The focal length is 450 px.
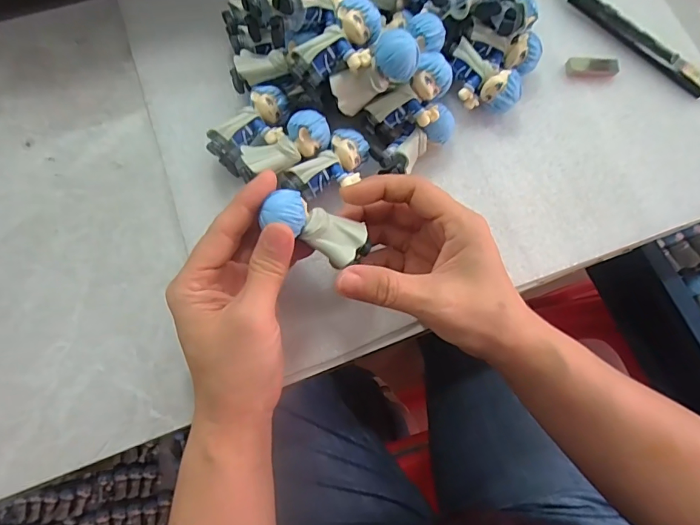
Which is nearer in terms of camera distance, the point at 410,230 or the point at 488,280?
the point at 488,280

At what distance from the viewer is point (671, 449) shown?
0.246 metres

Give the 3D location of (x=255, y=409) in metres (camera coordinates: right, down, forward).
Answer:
(-0.048, 0.075, 0.228)

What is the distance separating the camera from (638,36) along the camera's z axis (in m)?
0.345

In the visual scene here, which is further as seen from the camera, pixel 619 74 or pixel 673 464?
pixel 619 74

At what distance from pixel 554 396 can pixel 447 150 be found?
17.3 centimetres

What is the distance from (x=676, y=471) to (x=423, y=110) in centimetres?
25.1

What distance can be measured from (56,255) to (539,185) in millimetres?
325

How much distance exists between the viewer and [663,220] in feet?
1.008

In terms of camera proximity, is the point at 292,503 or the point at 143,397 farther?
the point at 292,503

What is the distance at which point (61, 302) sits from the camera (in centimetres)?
28.0

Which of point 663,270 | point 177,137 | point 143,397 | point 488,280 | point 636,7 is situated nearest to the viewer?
point 488,280

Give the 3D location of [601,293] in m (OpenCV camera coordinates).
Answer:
(0.319, 0.039, 0.571)

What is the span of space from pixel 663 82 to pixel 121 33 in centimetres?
40.6

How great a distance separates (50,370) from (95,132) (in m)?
0.162

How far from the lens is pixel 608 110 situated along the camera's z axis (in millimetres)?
332

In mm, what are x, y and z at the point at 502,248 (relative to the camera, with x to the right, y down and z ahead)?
(101, -10, 299)

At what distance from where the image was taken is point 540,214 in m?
0.307

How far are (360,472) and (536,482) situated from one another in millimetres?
166

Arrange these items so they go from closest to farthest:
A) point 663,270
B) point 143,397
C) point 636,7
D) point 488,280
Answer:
point 488,280
point 143,397
point 636,7
point 663,270

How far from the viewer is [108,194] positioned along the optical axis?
30.0 cm

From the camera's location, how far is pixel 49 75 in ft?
1.065

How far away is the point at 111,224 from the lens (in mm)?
294
